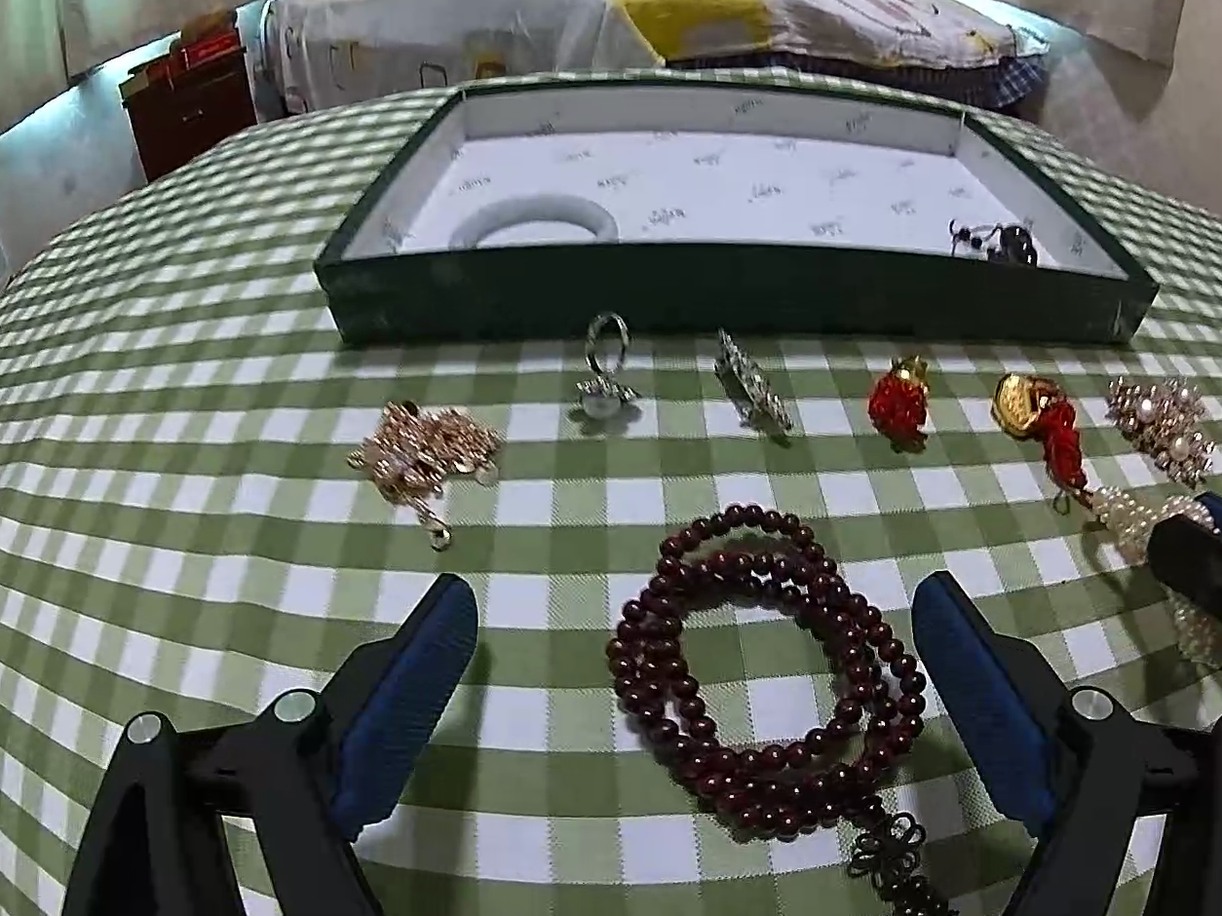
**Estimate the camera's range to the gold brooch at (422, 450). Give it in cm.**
15.3 centimeters

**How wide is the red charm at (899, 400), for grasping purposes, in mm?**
18 millimeters

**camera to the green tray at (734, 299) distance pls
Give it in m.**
0.190 meters

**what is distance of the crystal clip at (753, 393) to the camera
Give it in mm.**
174 millimeters

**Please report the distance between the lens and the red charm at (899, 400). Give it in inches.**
6.7 inches

